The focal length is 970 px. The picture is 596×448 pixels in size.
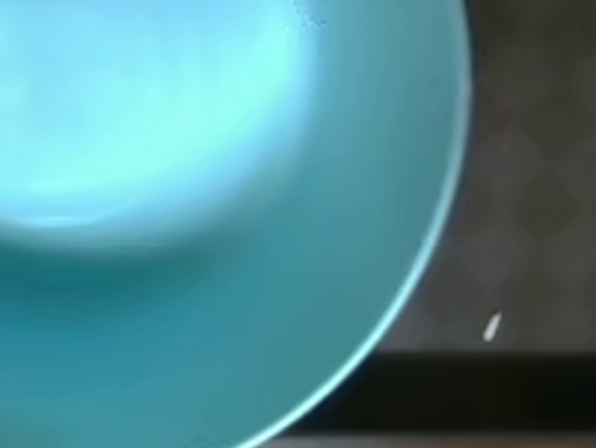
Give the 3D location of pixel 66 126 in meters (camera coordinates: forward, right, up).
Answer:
(0.173, -0.043, 0.018)

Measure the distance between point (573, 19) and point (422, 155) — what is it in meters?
0.06

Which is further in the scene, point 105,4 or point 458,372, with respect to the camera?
point 458,372

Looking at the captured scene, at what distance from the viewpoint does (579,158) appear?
0.20 m

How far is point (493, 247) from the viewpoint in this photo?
0.20 metres

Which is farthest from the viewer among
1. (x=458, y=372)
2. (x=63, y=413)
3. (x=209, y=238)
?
(x=458, y=372)

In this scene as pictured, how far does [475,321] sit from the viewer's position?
0.669ft

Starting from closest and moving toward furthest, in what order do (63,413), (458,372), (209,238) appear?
(63,413) → (209,238) → (458,372)

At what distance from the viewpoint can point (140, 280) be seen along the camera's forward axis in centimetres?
17.9

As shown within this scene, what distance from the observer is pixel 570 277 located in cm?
20.5

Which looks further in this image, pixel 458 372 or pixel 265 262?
pixel 458 372

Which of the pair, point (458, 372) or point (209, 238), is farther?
point (458, 372)

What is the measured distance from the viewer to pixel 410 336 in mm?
202

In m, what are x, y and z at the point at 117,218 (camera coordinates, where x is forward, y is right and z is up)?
(0.180, -0.035, 0.001)

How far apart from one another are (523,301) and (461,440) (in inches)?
1.25

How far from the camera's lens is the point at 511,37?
0.19m

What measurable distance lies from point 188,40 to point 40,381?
0.216 feet

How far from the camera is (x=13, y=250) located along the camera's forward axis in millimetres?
176

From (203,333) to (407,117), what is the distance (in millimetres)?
51

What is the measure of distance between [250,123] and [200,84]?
12mm

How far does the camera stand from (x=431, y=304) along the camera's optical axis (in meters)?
0.20

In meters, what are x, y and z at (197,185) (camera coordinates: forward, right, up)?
(0.182, -0.020, 0.007)
